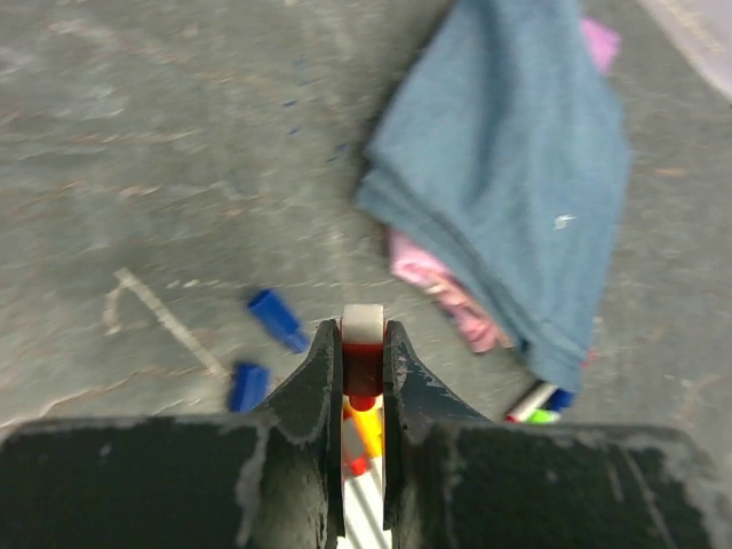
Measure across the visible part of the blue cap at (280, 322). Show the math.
Real size ≈ 1.3 cm
Edge pixels: (270, 332), (292, 312)
Size in the image = √((292 − 270)² + (332 − 312)²) = 30 px
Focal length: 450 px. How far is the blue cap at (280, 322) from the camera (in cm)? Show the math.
Distance from the camera = focal length × real size ÷ size in the image = 450 × 1.3 ÷ 30 = 19.5 cm
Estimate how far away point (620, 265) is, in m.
0.41
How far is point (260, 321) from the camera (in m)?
0.21
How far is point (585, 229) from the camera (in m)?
0.30
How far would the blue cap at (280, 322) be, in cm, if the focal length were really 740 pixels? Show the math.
Distance from the camera = focal length × real size ÷ size in the image = 740 × 1.3 ÷ 30 = 32.1 cm
